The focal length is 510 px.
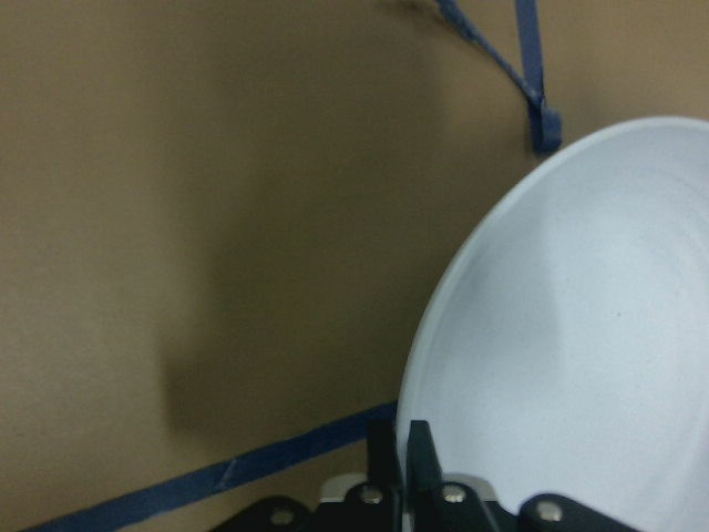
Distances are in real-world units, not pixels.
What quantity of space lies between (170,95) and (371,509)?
0.408ft

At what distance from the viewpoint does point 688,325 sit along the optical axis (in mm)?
212

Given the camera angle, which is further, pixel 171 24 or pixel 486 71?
pixel 486 71

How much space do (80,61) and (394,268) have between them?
0.11m

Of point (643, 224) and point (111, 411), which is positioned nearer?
point (111, 411)

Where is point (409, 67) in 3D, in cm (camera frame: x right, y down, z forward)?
(1.8, -6.9, 17.6)

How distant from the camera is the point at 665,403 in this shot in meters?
0.22

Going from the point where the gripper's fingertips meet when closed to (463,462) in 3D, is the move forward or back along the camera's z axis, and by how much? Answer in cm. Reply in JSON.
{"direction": "forward", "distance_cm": 2.3}

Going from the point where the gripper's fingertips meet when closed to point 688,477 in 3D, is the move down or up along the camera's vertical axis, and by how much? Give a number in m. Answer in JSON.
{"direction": "down", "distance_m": 0.033}

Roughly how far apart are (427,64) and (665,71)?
115 mm

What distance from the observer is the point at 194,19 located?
151 millimetres

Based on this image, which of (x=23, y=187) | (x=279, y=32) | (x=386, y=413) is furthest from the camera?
(x=386, y=413)

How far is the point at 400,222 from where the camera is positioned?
0.18 m

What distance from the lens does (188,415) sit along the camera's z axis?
160 mm

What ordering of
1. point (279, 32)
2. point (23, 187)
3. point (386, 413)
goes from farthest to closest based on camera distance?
1. point (386, 413)
2. point (279, 32)
3. point (23, 187)

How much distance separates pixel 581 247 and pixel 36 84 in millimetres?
183

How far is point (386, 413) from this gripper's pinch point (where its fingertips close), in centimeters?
2.5

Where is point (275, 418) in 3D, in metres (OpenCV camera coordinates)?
(-0.027, 0.050, 0.170)

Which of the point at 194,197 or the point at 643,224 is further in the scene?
the point at 643,224

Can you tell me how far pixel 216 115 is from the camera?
0.511ft

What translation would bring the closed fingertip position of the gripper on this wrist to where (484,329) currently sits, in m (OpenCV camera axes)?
(0.033, -0.035, 0.023)

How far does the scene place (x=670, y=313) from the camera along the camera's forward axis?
0.686ft

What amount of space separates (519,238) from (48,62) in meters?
0.15

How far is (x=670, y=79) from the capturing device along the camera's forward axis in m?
0.22

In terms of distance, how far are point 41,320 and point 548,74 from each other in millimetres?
192

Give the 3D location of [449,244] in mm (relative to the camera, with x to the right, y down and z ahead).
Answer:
(34, -9, 188)

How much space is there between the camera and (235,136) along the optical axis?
15.8cm
